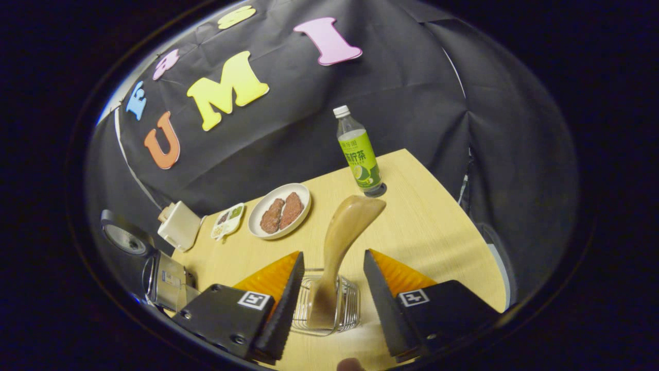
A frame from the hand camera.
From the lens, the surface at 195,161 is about 60.1 cm away.
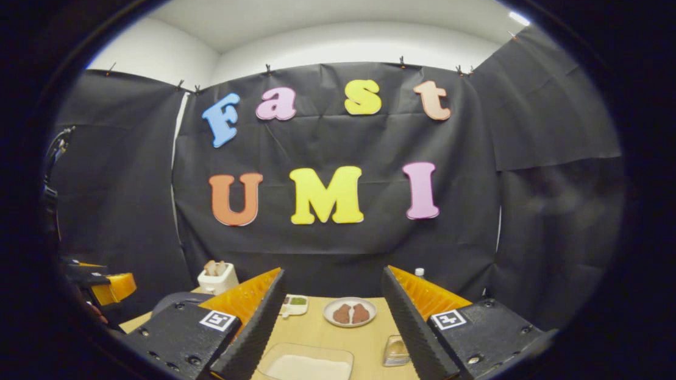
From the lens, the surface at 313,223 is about 94.8 cm away.
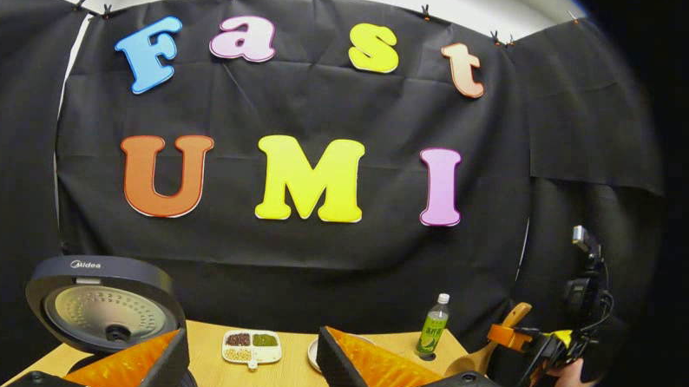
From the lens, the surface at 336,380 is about 10.3 cm away.
